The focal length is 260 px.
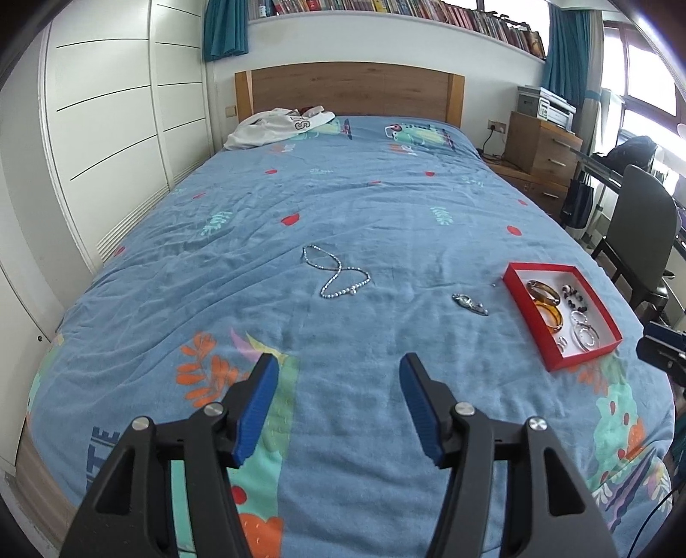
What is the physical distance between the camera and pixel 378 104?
1428 millimetres

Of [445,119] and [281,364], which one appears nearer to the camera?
[281,364]

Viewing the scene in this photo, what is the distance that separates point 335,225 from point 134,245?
539 mm

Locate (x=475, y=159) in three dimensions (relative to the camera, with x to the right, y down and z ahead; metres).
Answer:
(0.716, -0.682, 1.134)

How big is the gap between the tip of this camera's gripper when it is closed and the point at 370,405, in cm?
17.1

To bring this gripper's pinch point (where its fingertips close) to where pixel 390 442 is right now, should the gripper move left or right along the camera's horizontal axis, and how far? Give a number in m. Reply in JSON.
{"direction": "right", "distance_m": 0.053}

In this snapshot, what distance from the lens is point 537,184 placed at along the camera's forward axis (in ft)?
4.474

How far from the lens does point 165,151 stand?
108.1cm

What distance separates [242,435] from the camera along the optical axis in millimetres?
68

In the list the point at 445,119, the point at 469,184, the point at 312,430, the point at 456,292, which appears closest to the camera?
the point at 312,430

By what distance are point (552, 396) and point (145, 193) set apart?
1.592m

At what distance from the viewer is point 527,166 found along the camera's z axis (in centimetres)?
135.9

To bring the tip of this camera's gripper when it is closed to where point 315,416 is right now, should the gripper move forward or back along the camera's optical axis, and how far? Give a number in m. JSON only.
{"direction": "forward", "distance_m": 0.128}

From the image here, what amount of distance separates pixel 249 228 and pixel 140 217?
93.3 cm

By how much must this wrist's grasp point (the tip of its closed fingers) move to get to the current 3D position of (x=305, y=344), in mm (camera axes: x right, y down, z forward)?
(-43, 35, 194)

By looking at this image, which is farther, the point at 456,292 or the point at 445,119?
the point at 445,119

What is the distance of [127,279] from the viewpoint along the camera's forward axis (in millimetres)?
435

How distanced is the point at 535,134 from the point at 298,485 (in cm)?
208.6

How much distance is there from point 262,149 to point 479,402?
49.93 inches

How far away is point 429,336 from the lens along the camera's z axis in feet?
1.084

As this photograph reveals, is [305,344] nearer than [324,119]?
Yes

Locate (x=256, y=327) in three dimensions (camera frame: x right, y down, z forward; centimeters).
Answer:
(-11.2, 5.2, 33.9)

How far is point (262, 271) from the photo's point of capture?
41.7cm

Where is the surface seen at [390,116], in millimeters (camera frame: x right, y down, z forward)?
(313, -1061, 1351)

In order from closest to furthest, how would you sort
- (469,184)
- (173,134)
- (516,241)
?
(516,241) → (469,184) → (173,134)

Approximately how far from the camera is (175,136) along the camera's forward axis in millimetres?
1145

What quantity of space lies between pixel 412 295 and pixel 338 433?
226mm
